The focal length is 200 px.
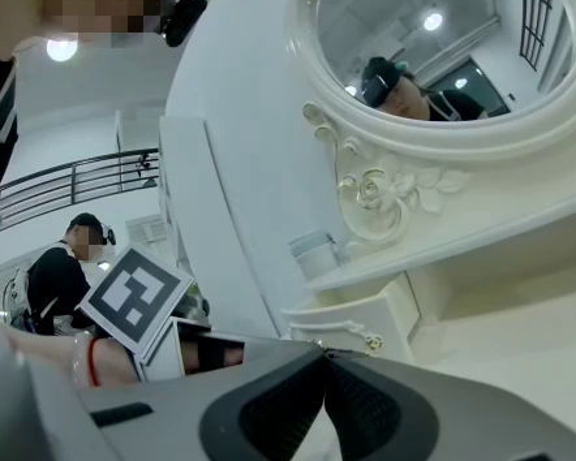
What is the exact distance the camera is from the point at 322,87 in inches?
12.88

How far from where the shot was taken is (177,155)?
939 millimetres

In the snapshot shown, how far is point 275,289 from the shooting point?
30.49 inches

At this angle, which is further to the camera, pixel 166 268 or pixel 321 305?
pixel 321 305

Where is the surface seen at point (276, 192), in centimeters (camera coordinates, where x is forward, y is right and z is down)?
(62.7, -3.6, -12.2)

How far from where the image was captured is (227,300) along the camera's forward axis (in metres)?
0.812

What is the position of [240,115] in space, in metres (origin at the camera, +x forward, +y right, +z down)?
(0.731, -0.196, -0.451)

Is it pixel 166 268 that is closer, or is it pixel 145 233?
pixel 166 268

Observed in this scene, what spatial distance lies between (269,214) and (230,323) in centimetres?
49.2

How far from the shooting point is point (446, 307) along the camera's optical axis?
0.170 m

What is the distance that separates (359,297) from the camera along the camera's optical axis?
0.709 feet

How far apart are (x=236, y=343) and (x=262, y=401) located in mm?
86

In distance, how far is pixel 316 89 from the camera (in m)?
0.340

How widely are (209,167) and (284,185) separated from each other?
611 mm

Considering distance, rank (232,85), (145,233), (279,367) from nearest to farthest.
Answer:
(279,367)
(232,85)
(145,233)

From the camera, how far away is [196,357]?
127 mm

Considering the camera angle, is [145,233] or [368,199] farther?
[145,233]

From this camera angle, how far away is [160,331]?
108mm

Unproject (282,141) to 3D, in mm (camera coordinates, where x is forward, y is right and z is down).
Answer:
(557, -22, -259)

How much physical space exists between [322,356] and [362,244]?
0.924 feet

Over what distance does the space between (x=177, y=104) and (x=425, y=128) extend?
223.2 centimetres

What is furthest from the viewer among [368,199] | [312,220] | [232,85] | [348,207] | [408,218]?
[232,85]

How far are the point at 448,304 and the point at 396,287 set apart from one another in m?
0.085
